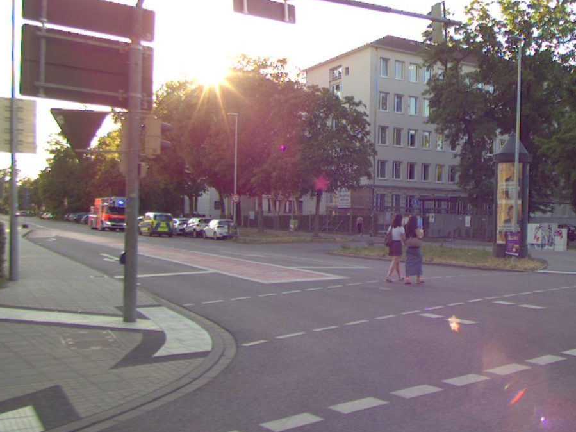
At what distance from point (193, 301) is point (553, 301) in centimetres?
687

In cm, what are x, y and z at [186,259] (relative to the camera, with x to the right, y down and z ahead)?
(-353, 150, 2297)

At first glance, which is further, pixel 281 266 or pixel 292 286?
pixel 281 266

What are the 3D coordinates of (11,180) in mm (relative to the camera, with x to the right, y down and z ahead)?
(-6254, -781, 15382)

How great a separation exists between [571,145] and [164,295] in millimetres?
28706

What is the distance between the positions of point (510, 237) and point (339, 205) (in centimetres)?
3887

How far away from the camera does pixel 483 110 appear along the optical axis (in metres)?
43.8

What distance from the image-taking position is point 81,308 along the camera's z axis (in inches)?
433

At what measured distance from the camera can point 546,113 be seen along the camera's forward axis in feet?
184

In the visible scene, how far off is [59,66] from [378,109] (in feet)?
174

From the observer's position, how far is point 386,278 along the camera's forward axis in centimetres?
1618

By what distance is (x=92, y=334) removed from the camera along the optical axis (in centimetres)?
859

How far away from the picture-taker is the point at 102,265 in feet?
68.6

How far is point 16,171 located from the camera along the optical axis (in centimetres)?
1546

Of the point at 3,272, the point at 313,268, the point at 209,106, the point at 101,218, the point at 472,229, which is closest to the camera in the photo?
the point at 3,272

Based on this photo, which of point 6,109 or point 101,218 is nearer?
point 6,109

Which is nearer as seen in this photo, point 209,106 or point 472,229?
point 472,229

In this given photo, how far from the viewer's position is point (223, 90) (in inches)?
2230

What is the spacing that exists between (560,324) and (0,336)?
24.8 feet

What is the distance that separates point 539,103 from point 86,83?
1876 inches

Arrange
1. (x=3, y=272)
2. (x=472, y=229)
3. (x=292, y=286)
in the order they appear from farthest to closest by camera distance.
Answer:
(x=472, y=229), (x=3, y=272), (x=292, y=286)

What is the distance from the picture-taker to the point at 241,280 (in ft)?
53.5

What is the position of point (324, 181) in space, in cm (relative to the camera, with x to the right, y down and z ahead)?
(249, -215, 4151)
